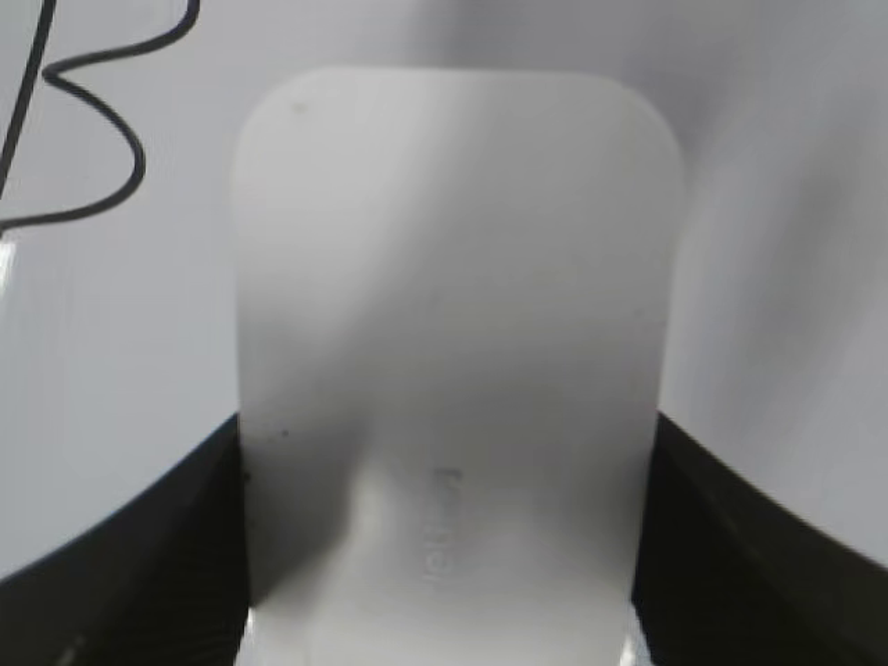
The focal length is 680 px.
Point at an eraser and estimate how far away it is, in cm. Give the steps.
Pixel: (451, 361)
Opposite edges: (240, 366), (661, 366)
Size in the image = 661 − 240 = 421 px
Physical size ≈ 6.0 cm
Depth = focal length × physical size / size in the image = 680 × 6.0 / 421 = 9.7 cm
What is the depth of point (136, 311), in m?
0.223
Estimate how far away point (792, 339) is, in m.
0.215
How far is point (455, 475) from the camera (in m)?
0.099
